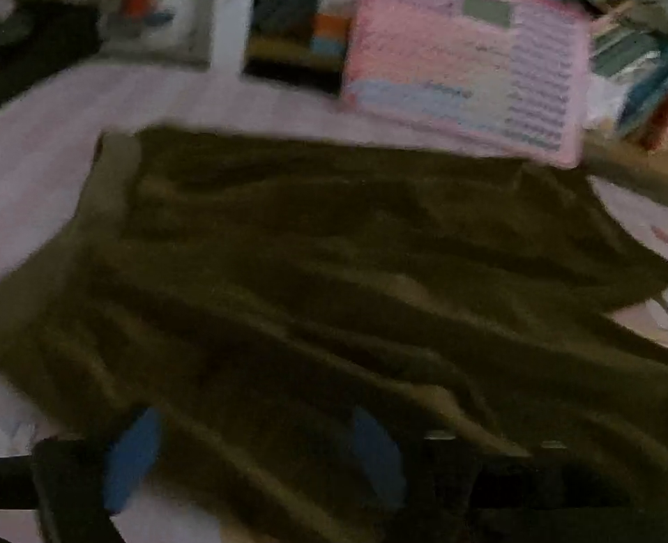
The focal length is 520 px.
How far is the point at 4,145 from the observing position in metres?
0.379

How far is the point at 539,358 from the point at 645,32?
61.0 cm

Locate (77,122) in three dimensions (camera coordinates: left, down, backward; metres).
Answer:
(0.237, -0.144, -0.436)

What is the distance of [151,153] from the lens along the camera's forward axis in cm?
34.9

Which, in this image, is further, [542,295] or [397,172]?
[397,172]

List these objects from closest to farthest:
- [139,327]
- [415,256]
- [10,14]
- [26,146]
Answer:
[139,327], [415,256], [26,146], [10,14]

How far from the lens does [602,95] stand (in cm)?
62.3

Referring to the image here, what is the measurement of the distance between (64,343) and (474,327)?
8.02 inches

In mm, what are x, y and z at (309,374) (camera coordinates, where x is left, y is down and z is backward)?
(10, 44, -223)

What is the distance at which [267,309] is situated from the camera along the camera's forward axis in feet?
0.856

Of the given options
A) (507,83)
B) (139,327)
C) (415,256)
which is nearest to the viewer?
(139,327)

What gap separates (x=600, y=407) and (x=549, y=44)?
0.489m

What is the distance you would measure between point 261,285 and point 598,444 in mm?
207

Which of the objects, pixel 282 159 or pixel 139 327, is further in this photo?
pixel 282 159

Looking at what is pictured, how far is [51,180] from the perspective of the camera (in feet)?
1.149

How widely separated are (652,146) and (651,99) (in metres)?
0.075

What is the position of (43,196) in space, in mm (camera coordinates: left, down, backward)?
(206, -56, -332)

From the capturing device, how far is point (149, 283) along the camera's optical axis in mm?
239

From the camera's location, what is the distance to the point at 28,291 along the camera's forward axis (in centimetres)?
21.7

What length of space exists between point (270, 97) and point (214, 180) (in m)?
0.252

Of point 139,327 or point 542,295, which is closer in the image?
point 139,327

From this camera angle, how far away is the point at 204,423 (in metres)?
0.204

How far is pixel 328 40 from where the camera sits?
23.47 inches
